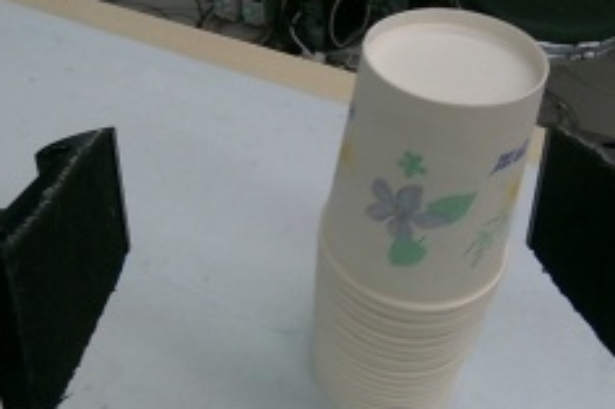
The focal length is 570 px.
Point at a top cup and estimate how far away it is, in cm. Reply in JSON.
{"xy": [454, 69], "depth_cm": 15.8}
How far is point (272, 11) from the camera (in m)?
1.75
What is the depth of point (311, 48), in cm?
169.8
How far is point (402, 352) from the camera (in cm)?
21.7
